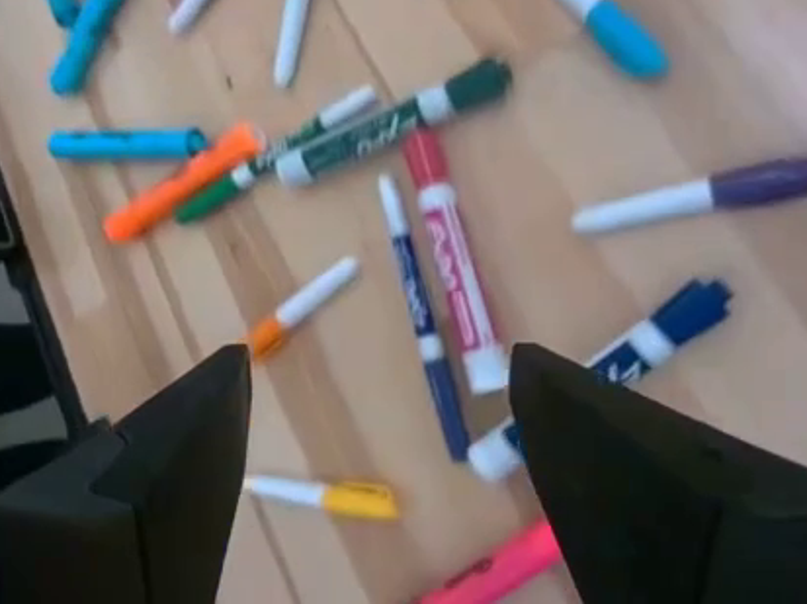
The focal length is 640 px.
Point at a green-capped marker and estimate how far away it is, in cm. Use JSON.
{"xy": [475, 86], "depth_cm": 27.6}
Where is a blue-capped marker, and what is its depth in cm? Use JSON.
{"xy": [614, 28], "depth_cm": 25.2}
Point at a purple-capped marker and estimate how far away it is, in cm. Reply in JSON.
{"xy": [778, 180], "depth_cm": 22.5}
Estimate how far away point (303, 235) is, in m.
0.332
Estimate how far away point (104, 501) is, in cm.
5.8
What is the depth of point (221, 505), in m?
0.085
